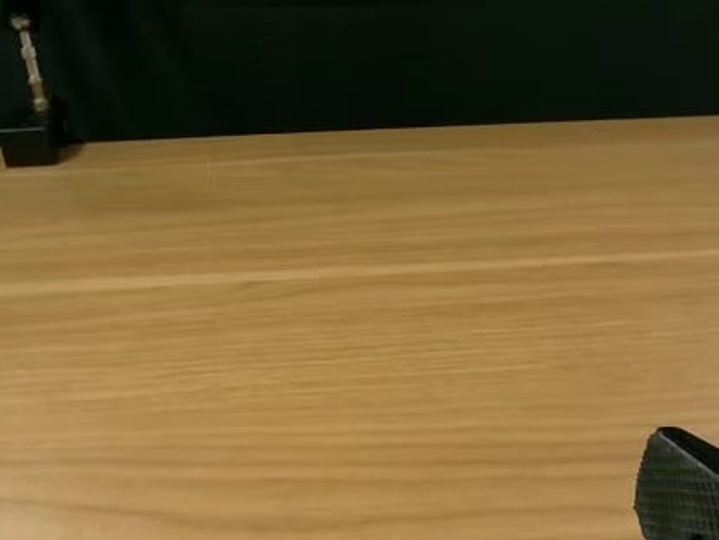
Input: How much further from the camera does point (x=606, y=178) appear to be than point (x=427, y=340)?
Output: Something like 0.164 m.
Input: How much further from the camera does point (x=669, y=133) appear to be than point (x=505, y=399)?
Output: Something like 0.277 m.
Input: How much further from the camera does point (x=373, y=258) appear to be than point (x=312, y=359)?
Output: Something like 0.081 m.
